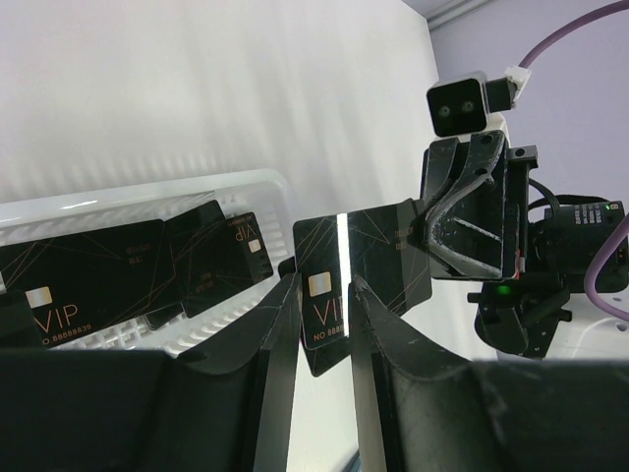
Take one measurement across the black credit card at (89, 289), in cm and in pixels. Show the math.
Actual size ≈ 5.2 cm
Edge pixels: (80, 234), (97, 329)
Size in pixels = √((97 − 80)² + (329 − 234)²) = 97 px
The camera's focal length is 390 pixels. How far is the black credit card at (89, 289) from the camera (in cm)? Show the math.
Depth = focal length × actual size / size in pixels = 390 × 5.2 / 97 = 20.9 cm
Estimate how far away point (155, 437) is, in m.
0.032
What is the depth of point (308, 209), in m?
0.370
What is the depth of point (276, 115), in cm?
35.4
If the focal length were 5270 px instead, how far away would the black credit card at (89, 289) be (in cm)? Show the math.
Depth = focal length × actual size / size in pixels = 5270 × 5.2 / 97 = 282.5 cm
